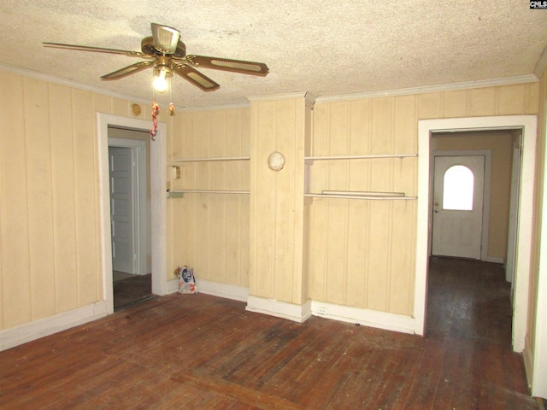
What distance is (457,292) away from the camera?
16.5ft

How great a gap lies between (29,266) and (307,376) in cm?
263

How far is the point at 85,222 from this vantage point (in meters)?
3.75

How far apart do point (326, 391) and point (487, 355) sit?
5.24 ft

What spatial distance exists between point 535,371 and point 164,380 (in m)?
2.67

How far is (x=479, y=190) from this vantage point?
6.92 meters

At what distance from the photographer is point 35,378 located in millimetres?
2740

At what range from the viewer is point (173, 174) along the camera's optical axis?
477 centimetres

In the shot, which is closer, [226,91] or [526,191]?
[526,191]

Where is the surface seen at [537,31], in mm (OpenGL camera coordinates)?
(1582, 1043, -2189)

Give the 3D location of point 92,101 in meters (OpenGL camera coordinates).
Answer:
(-1.86, 1.07, -3.75)

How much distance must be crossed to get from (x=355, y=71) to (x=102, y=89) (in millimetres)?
2543

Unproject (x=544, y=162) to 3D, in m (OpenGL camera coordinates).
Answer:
(1.82, 0.28, -2.45)

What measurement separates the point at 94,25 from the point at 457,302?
188 inches

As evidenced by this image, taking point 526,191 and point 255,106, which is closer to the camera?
point 526,191

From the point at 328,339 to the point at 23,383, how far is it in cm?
250

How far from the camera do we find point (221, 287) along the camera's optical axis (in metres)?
4.71

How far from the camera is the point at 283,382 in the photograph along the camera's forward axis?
9.00 ft

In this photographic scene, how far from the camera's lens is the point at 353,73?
10.2 ft

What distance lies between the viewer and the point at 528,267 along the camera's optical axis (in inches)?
123

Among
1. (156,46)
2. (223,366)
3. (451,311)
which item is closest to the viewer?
(156,46)

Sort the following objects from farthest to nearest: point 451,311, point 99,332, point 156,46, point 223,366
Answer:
point 451,311 > point 99,332 > point 223,366 > point 156,46

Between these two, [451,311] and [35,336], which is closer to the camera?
[35,336]
